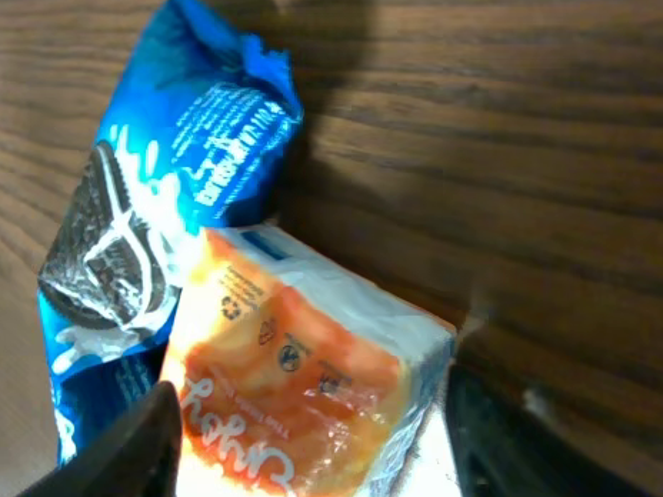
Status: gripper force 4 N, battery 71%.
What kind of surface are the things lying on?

They are lying on a dark brown surface with a wood grain.

20 cm — is the spot at (503, 169) closer than that to the camera? Reply YES or NO.

YES

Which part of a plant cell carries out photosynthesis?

the chloroplast

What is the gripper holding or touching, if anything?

Its fingers are on either side of the orange-and-white packet, but it isn't clear whether they are touching it.

Checking: how far is the blue Oreo pack at (156, 190) from my camera right now? Round it. Tell me briefly.

It's about 10 cm away.

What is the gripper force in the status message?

The gripper force is 4 N.

Is the spot at (122, 457) in front of the spot at (163, 290), as seen from the camera? Reply YES or NO.

YES

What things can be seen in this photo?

a blue packet, an orange-and-white packet, dark gripper fingers

